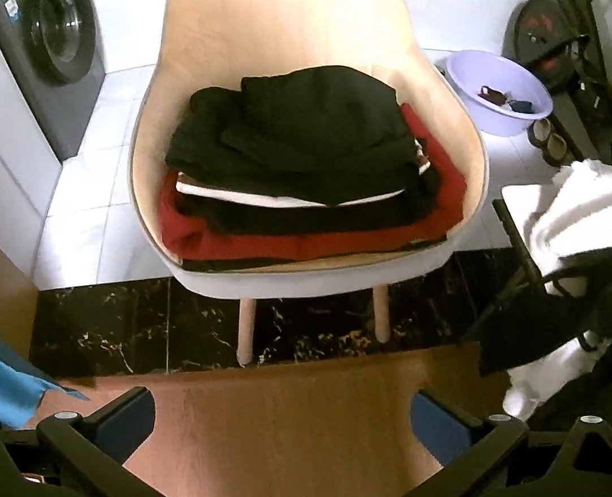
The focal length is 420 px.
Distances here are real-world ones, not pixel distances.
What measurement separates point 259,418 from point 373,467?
11.04 inches

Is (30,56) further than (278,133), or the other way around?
(30,56)

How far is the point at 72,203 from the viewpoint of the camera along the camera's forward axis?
1.227 metres

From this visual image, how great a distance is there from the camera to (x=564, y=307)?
492mm

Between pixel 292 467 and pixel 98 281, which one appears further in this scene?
pixel 98 281

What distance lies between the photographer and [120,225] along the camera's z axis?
3.840ft

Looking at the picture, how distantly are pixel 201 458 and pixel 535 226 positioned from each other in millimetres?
809

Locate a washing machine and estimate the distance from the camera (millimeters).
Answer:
(54, 37), 1176 millimeters

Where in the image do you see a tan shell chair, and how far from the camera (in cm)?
(287, 9), 65.7 cm

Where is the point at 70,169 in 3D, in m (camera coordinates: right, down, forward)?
(-0.828, -0.301, 1.321)

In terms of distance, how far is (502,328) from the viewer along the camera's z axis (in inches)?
23.00

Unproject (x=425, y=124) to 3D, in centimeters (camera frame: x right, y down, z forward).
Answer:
(18.9, -19.9, 63.3)

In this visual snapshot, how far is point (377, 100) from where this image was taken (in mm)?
601

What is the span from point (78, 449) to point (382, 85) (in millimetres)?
648

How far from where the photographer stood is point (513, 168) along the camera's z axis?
142.6 cm

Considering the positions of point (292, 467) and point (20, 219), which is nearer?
point (292, 467)

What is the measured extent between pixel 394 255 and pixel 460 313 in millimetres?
536

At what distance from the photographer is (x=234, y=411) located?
892mm

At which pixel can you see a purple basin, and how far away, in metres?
(502,94), 1.605 metres

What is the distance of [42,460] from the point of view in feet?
0.239

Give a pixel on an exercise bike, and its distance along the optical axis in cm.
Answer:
[581,31], 117.6 cm
